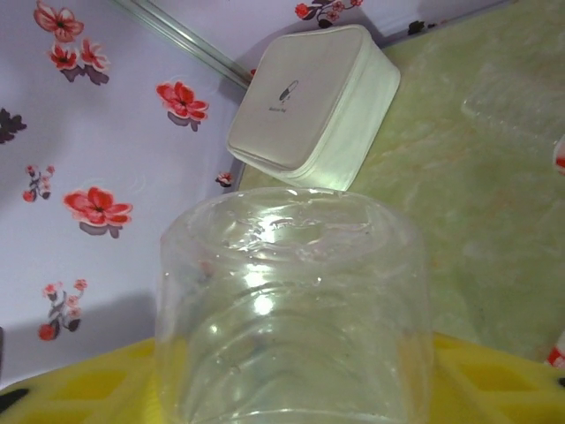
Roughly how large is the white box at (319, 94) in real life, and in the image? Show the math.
Physical size ~ 23.3 cm
Opposite edges: (280, 179), (352, 25)
Size in the image = sqrt((352 - 280)**2 + (179 - 25)**2) = 170 px
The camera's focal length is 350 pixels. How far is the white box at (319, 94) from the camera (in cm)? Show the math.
Distance = focal length * physical size / size in the image = 350 * 23.3 / 170 = 48.0 cm
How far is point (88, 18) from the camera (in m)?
0.602
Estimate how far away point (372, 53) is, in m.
0.450
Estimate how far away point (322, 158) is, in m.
0.456
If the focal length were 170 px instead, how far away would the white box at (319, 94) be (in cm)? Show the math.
Distance = focal length * physical size / size in the image = 170 * 23.3 / 170 = 23.3 cm
